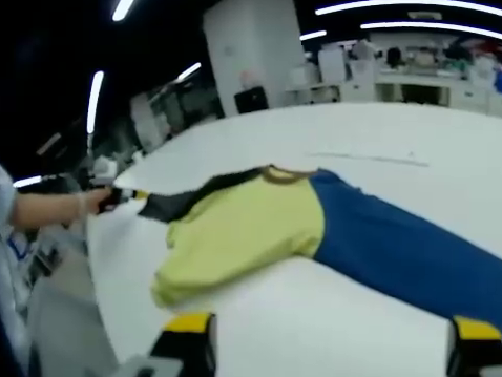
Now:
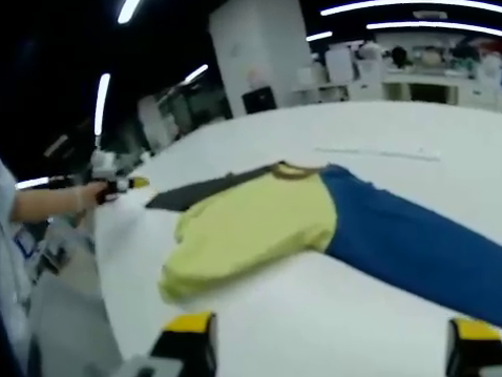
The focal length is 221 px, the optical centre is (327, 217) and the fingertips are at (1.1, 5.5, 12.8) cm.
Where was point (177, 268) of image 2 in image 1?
[170, 274]
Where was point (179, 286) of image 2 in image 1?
[171, 291]
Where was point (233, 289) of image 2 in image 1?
[225, 295]
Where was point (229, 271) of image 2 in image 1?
[220, 277]
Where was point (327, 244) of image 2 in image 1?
[314, 250]
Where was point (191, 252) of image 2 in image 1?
[183, 258]
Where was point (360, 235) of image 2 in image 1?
[348, 241]
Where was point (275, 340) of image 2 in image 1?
[267, 344]
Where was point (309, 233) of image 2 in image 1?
[297, 239]
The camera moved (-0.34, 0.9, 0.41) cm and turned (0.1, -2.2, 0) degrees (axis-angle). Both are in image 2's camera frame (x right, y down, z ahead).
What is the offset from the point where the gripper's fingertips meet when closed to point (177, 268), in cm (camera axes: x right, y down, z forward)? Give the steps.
Match in image 1: (170, 274)
Lens distortion: too large to triangulate
Estimated depth ≈ 21.6 cm
Right of the camera ≈ -18.1 cm
Down from the camera ≈ 6.2 cm
From the fingertips = (right, down, depth) - fingertips = (-18.1, 6.2, 21.6) - (1.1, 5.5, 12.8) = (-19.2, 0.7, 8.8) cm
Between the fingers? no
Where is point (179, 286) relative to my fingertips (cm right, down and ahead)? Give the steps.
Match in image 1: (171, 291)
Lens distortion: too large to triangulate
Estimated depth ≈ 21.9 cm
Right of the camera ≈ -18.4 cm
Down from the camera ≈ 8.6 cm
From the fingertips = (right, down, depth) - fingertips = (-18.4, 8.6, 21.9) - (1.1, 5.5, 12.8) = (-19.5, 3.1, 9.1) cm
Between the fingers? no
